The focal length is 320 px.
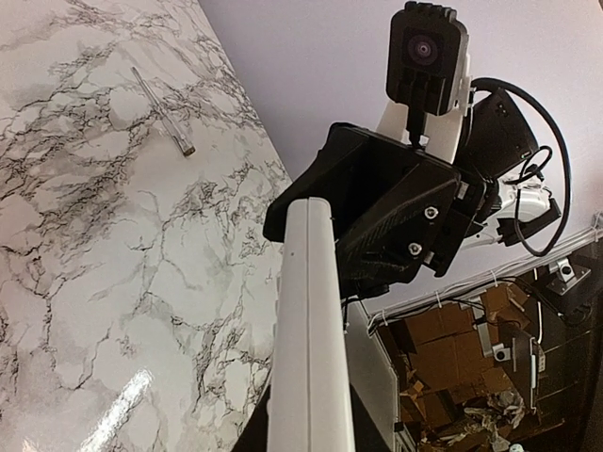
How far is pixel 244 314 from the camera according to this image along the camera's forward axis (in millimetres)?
349

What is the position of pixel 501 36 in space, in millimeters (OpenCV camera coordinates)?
(431, -435, 522)

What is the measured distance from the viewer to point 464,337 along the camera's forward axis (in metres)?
2.165

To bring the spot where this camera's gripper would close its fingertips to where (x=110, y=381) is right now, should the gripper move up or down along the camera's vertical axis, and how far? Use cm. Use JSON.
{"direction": "down", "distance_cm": 4.8}

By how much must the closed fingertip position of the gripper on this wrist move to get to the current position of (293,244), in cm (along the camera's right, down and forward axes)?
(-0.5, -4.9, 0.5)

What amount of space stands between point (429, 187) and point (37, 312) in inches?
9.12

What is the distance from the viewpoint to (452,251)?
0.174m

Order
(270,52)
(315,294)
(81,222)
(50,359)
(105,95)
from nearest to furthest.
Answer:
1. (315,294)
2. (50,359)
3. (81,222)
4. (105,95)
5. (270,52)

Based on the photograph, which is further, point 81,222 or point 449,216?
point 81,222

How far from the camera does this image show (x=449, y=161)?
16.6 centimetres

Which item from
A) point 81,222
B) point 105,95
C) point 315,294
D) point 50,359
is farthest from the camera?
point 105,95

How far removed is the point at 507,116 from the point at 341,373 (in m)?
0.212

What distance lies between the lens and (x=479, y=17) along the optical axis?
0.517 meters

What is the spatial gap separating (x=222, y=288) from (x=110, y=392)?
17.8 centimetres

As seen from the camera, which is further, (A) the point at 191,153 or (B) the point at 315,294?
(A) the point at 191,153

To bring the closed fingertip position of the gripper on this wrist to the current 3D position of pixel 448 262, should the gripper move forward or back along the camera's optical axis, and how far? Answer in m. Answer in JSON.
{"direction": "forward", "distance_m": 0.082}

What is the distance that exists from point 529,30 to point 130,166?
2.661 feet

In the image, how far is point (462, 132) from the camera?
19.8 cm

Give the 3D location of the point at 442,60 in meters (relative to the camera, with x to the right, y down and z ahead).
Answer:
(0.062, -0.079, 0.123)

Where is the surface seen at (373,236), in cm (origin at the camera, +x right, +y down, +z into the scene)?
(2.5, 0.2, 12.0)

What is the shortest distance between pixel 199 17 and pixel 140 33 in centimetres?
27.5

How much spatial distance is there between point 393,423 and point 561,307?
51.3 cm

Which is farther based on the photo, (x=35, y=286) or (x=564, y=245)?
(x=564, y=245)

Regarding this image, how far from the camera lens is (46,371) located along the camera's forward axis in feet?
0.436

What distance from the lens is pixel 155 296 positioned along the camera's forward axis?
244 millimetres

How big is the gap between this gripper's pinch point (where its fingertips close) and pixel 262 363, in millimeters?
273

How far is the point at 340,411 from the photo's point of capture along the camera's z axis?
54mm
